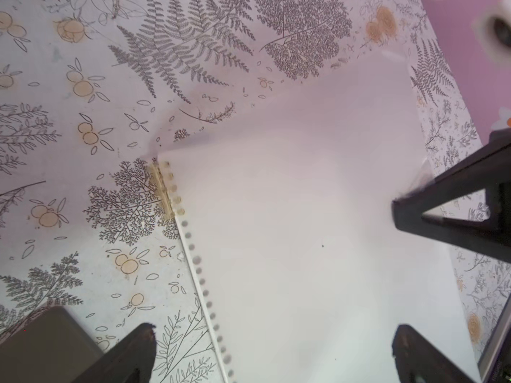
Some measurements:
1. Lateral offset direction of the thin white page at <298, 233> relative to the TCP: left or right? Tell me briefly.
I'd say right.
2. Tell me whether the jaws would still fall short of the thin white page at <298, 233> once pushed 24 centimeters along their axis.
no
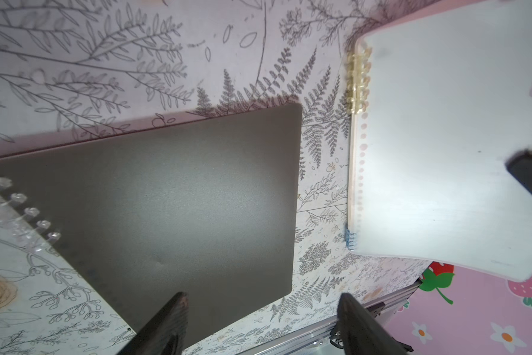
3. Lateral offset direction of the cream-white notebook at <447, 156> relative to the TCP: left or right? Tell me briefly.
I'd say right.
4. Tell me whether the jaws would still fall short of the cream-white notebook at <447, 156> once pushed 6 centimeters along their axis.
yes
